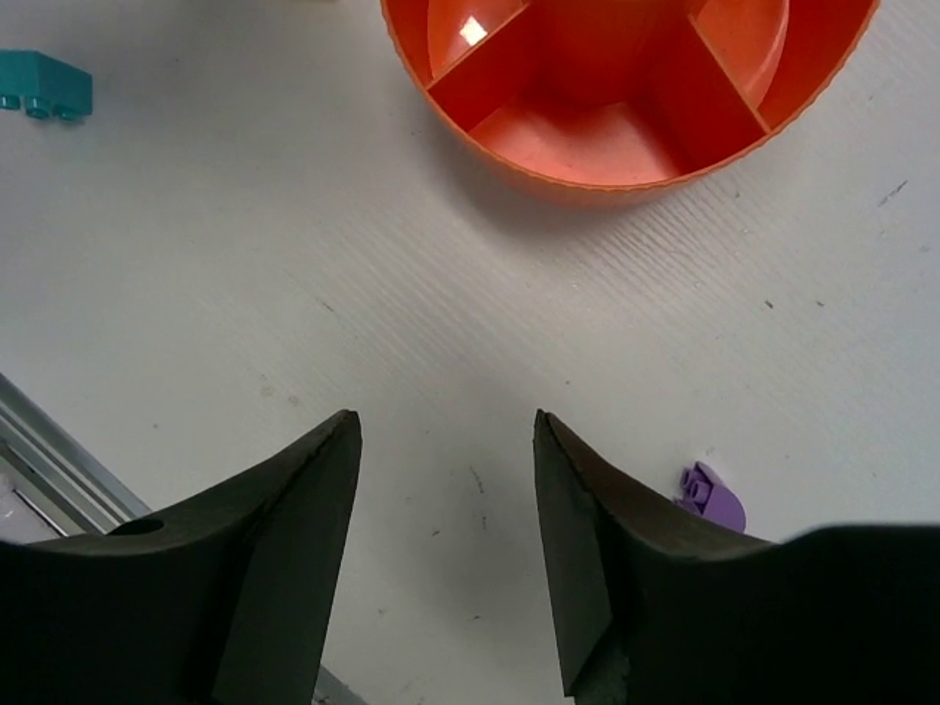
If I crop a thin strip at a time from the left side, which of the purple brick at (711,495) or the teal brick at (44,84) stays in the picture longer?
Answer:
The purple brick.
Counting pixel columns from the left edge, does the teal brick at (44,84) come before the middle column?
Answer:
Yes.
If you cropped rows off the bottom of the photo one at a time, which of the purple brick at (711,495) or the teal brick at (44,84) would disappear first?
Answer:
The purple brick.
